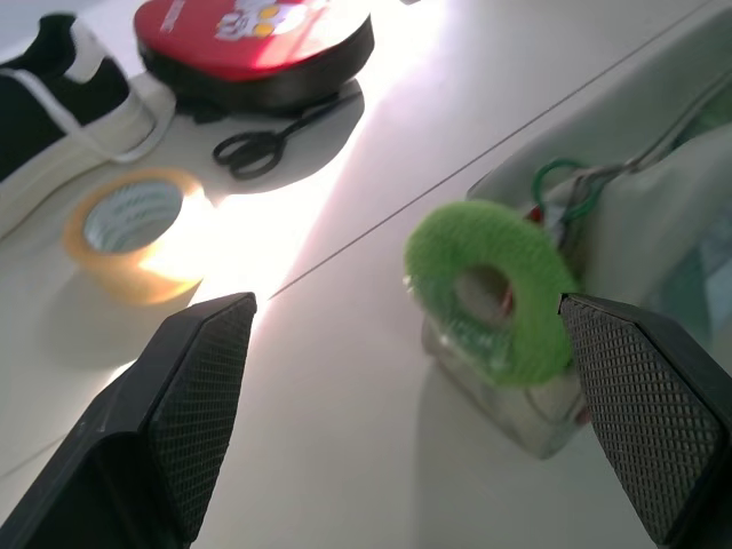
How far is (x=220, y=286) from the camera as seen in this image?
328 mm

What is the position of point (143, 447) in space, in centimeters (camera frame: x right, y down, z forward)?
(-2.9, 2.2, 5.8)

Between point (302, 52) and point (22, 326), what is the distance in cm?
30.6

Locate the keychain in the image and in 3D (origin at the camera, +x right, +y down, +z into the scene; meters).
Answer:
(440, 257), at (0.026, -0.007, 0.163)

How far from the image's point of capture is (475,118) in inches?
16.55

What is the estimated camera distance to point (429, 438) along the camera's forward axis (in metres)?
0.247

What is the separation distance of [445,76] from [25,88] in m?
0.368

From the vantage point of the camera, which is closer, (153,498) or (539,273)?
(153,498)

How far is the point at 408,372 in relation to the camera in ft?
0.907

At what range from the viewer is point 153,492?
0.203ft

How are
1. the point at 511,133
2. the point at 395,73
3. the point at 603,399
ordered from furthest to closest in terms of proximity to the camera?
1. the point at 395,73
2. the point at 511,133
3. the point at 603,399

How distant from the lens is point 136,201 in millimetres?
342

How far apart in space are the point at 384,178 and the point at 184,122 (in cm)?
22.2

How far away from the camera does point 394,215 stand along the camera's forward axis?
36.0cm

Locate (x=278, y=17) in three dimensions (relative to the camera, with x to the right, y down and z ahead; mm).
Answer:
(-85, -248, 428)

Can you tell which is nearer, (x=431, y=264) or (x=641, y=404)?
(x=641, y=404)

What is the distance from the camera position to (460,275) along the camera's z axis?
168mm
